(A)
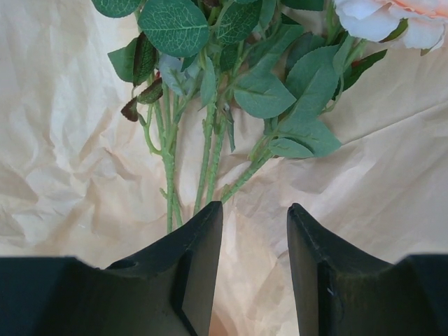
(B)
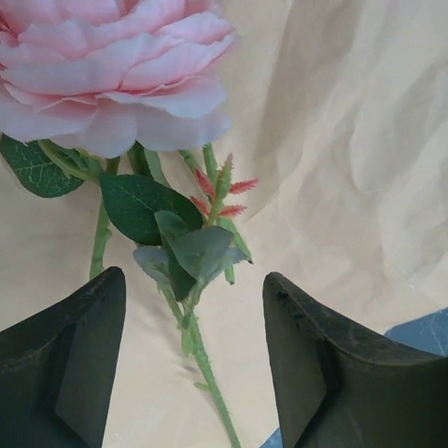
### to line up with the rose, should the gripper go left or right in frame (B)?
left

